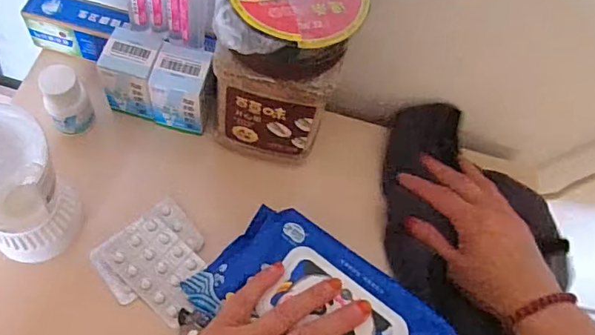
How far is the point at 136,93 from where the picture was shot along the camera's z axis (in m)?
0.426

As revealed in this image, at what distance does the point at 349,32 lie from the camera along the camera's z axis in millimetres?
324

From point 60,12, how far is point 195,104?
0.162 metres

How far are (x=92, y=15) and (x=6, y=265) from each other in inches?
9.35

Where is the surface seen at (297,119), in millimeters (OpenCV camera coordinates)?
(-1, -37, 399)

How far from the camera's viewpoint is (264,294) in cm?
36.9

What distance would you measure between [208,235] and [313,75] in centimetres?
22.7

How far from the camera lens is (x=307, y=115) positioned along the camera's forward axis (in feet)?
1.281

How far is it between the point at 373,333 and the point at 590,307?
625 millimetres

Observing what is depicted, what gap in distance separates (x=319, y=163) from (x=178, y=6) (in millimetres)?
197

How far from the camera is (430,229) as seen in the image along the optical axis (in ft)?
1.430

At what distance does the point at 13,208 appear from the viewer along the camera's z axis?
357mm

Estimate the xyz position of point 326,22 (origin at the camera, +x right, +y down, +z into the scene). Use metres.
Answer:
(0.017, -0.090, 0.322)

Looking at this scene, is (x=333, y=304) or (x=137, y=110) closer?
(x=333, y=304)

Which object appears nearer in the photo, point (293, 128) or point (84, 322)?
point (293, 128)

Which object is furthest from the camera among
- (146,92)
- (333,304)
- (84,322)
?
(84,322)

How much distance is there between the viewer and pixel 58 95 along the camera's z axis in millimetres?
398

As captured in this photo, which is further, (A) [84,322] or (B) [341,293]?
(A) [84,322]

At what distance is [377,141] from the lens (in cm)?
48.1

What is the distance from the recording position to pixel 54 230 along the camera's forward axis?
373 mm

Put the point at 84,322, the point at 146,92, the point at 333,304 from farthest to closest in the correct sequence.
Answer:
1. the point at 84,322
2. the point at 146,92
3. the point at 333,304

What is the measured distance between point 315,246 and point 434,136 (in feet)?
0.540

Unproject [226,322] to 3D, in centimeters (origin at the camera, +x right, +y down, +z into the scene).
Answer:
(-5.0, 10.7, 35.7)
